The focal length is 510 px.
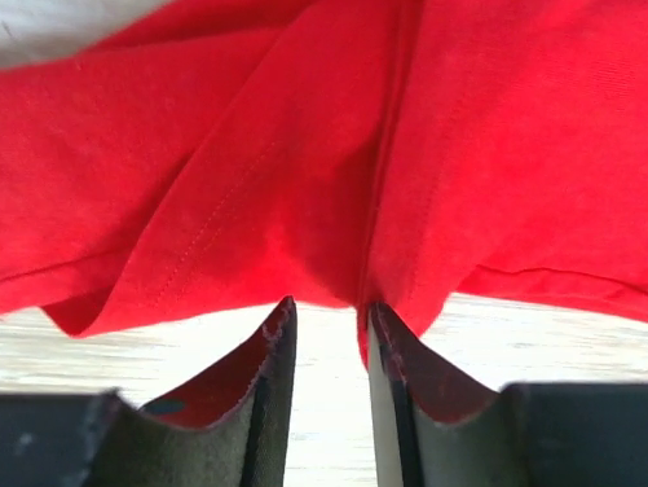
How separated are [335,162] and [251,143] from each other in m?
0.025

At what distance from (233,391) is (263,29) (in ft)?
0.292

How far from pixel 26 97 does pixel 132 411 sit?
4.51 inches

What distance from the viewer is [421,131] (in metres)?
0.140

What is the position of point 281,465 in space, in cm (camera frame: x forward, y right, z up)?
(11.0, -0.9, -4.8)

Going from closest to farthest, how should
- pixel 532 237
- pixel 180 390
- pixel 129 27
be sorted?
pixel 180 390 → pixel 129 27 → pixel 532 237

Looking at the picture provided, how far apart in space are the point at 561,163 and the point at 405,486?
0.397 ft

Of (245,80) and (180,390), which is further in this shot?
(245,80)

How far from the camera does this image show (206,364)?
19.9 centimetres

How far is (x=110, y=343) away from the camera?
18.6cm

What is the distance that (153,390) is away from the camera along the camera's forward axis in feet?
0.666

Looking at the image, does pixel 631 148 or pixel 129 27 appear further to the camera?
pixel 631 148

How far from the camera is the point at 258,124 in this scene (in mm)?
138

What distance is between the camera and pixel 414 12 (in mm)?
126

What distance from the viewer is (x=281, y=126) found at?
139 mm

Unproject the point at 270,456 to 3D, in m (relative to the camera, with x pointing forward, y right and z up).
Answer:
(0.091, -0.009, -0.038)

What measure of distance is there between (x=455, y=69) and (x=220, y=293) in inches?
3.84

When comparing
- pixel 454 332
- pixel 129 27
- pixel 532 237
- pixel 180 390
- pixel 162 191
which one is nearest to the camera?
pixel 180 390

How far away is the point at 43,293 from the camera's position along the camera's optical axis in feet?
0.533

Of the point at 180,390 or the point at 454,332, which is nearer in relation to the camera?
the point at 180,390

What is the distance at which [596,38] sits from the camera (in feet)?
0.432

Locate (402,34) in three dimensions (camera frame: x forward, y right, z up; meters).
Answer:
(0.128, 0.020, 0.053)

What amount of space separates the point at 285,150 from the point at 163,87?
3.5 cm
